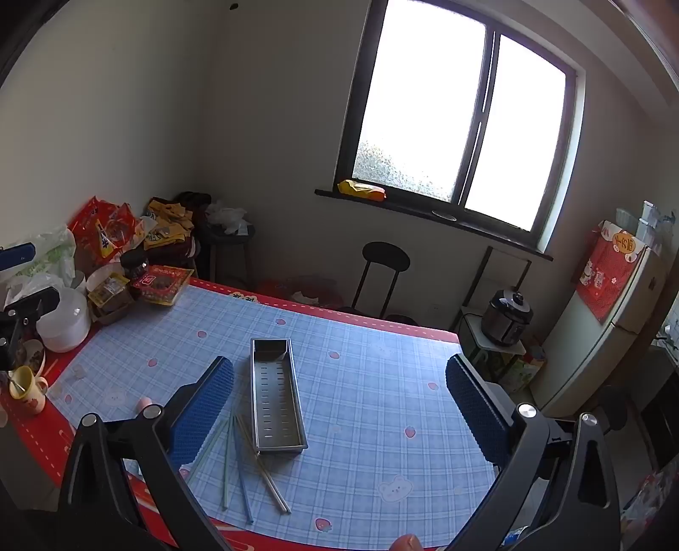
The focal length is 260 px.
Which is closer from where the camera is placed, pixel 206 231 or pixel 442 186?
pixel 206 231

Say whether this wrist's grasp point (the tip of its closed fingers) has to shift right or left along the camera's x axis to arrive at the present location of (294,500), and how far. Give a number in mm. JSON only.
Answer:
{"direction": "left", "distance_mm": 76}

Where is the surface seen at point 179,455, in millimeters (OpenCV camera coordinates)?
(-53, 58, 61)

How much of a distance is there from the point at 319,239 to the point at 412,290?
637 mm

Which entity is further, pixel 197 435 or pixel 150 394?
pixel 150 394

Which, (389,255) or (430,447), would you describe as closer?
(430,447)

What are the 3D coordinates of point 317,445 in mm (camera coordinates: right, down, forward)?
(-40, 316, 435)

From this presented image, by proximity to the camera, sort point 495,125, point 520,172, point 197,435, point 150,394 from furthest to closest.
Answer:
point 520,172 → point 495,125 → point 150,394 → point 197,435

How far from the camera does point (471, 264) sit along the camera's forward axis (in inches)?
56.35

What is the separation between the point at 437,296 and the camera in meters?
1.562

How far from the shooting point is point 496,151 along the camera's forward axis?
1.199m

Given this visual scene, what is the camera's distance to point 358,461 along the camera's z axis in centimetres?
41.4

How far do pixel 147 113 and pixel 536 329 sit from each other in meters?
2.830

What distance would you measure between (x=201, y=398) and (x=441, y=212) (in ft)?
4.945

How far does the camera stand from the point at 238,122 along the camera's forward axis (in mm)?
1154

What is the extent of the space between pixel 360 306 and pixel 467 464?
1243mm

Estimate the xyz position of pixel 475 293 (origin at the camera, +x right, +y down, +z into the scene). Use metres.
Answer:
(0.884, 0.072, 1.521)

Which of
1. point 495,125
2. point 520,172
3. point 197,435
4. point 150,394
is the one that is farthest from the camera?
point 520,172

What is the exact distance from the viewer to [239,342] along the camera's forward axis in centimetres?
62.4

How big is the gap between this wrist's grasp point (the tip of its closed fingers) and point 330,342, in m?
0.577

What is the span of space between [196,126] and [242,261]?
882mm

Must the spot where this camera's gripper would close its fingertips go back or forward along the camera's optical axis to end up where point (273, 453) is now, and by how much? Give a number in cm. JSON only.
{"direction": "forward", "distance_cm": 27.0}

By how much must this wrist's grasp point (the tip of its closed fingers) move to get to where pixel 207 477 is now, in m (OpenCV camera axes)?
(-0.233, 0.309, 0.192)

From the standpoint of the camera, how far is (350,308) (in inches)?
52.87

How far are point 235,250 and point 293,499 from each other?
4.529 ft

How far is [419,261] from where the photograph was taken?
1457mm

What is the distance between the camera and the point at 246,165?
127.5 cm
